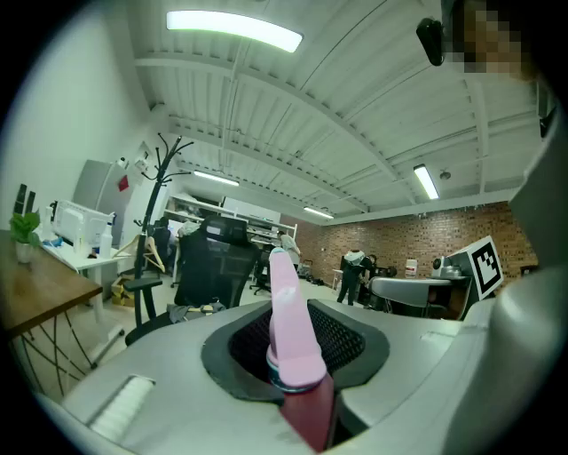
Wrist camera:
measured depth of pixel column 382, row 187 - 241 cm
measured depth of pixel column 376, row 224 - 300 cm
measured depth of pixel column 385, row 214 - 281 cm
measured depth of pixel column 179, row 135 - 176 cm
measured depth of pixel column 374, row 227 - 305 cm
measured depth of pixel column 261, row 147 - 221 cm
